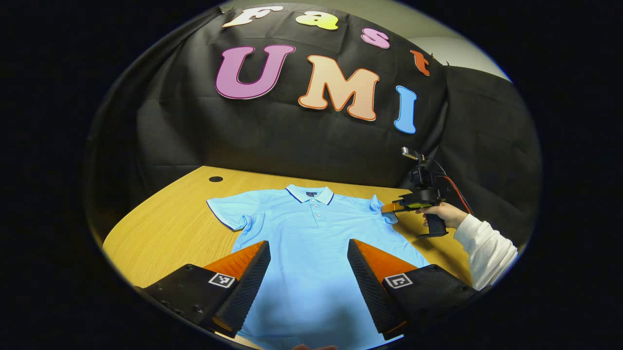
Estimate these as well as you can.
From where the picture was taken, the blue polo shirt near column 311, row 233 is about 30.1 cm away.
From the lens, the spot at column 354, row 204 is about 48.0 cm away.
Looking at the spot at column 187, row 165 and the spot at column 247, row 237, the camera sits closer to the spot at column 247, row 237.
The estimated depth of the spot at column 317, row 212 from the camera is 39.5 cm.
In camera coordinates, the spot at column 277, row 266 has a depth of 20.2 cm.
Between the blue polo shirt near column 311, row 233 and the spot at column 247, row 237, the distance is 12.9 cm.
